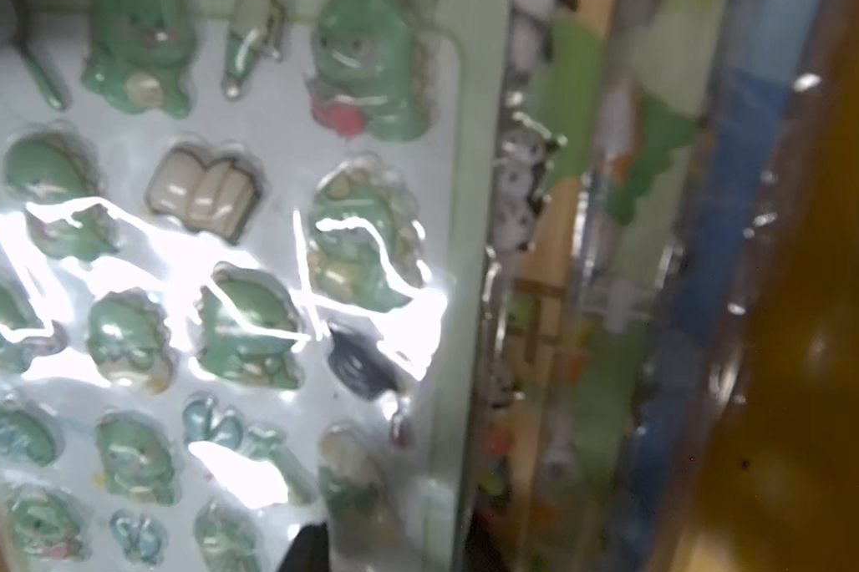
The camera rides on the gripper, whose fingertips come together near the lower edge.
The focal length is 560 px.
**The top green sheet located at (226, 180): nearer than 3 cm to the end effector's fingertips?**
Nope.

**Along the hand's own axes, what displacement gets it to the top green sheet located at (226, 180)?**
2.4 cm to the left; 6.0 cm up; 0.9 cm forward.

